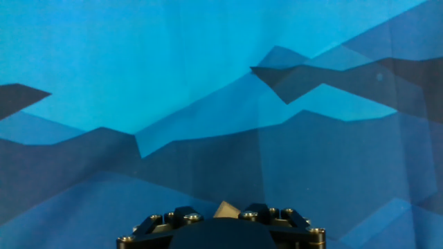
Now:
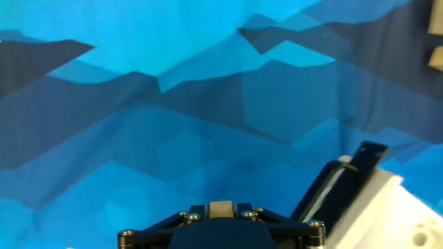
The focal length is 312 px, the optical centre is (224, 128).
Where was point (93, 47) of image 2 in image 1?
[47, 94]
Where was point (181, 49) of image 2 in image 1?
[171, 96]
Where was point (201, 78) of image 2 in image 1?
[200, 137]
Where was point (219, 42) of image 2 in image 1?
[225, 86]
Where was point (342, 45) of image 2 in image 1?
[407, 91]
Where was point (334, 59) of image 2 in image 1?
[396, 111]
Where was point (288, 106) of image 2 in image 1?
[330, 178]
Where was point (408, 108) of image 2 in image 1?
out of view
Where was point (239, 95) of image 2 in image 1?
[255, 162]
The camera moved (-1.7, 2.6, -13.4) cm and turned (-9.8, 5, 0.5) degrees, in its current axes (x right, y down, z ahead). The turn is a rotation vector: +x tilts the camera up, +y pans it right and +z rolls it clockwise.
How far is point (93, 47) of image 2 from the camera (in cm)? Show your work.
Same point in image 1: (47, 94)
Lens distortion: small
Corrected for the turn = (47, 94) rotated by (9.8, -5, -0.5) degrees = (1, 37)
Parallax in x = 1 - 93 = -92 px
Pixels from centre = 1 - 224 = -223 px
Depth = (focal length × move right - pixels from centre × move ahead) / parallax = (312 × (-1.7) - (-223) × (-13.4)) / (-92) = (-530.4 - 2988.2) / (-92) = -3518.6 / (-92) = 38.2 cm
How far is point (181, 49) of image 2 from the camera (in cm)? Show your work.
Same point in image 1: (171, 96)
Lens distortion: small
Corrected for the turn = (171, 96) rotated by (9.8, -5, -0.5) degrees = (140, 40)
Parallax in x = 140 - 181 = -41 px
Pixels from centre = 140 - 224 = -84 px
Depth = (focal length × move right - pixels from centre × move ahead) / parallax = (312 × (-1.7) - (-84) × (-13.4)) / (-41) = (-530.4 - 1125.6) / (-41) = -1656 / (-41) = 40.4 cm
